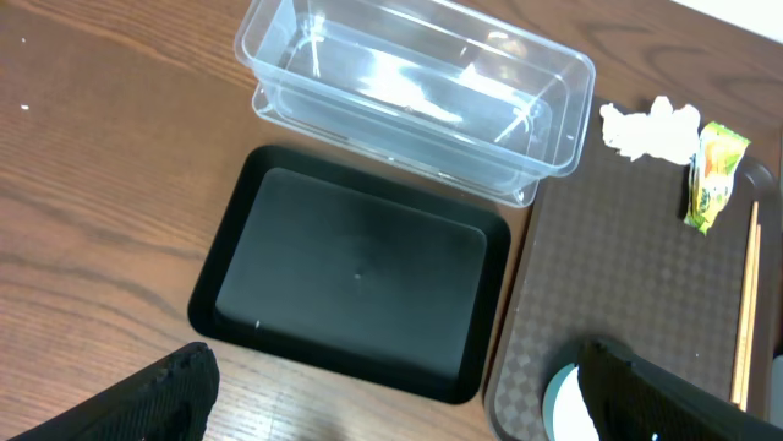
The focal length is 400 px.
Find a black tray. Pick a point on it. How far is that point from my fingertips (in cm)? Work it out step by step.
Where the fingertips would meet: pixel (390, 361), depth ≈ 9.5 cm
Black tray: pixel (351, 277), depth ≈ 39.9 cm
Ahead = object depth − fingertip depth = 39.9 − 9.5 = 30.4 cm
Right of the fingertips ≈ -4.2 cm
Down from the fingertips ≈ 2.3 cm
Straight-line distance = √(ahead² + right² + down²) = √(30.4² + (-4.2)² + 2.3²) = 30.8 cm
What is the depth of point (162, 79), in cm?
42.4
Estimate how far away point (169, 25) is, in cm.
44.1
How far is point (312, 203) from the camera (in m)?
0.41
